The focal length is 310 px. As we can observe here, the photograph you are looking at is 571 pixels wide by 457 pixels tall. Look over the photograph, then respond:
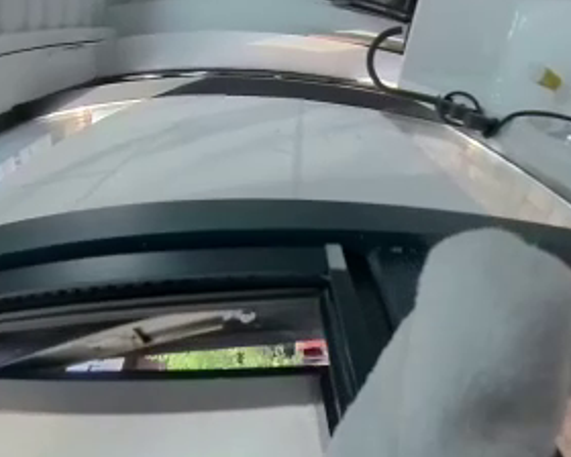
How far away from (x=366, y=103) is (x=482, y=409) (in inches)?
66.03

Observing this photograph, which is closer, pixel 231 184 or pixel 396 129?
pixel 231 184

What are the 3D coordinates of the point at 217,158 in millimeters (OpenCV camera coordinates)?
(-151, -153, 748)

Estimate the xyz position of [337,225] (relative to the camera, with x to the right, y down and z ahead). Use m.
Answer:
(0.041, -0.003, 0.257)

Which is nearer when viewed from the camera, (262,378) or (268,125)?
(262,378)

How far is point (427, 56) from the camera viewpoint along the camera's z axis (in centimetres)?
117.8

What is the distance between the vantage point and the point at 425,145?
1007mm

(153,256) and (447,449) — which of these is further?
(153,256)

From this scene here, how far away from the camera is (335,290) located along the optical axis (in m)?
0.201

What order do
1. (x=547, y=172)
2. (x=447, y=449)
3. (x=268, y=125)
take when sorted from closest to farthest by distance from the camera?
(x=447, y=449), (x=547, y=172), (x=268, y=125)

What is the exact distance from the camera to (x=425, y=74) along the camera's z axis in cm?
119.4

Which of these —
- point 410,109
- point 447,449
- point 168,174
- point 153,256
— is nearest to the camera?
point 447,449

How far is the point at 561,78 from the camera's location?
29.98 inches

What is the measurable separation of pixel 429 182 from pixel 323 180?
0.838 ft

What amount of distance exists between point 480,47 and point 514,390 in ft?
4.914

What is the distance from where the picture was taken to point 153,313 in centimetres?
24.0

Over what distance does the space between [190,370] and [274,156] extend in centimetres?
57.4

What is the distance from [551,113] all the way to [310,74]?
79.46 inches

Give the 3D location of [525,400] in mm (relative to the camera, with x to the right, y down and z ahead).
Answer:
(64, 47, 58)

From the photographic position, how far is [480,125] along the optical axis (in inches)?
25.06

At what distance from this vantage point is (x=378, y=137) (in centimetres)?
102.0

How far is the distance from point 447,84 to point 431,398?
141.3 centimetres

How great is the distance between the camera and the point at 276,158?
2.483ft
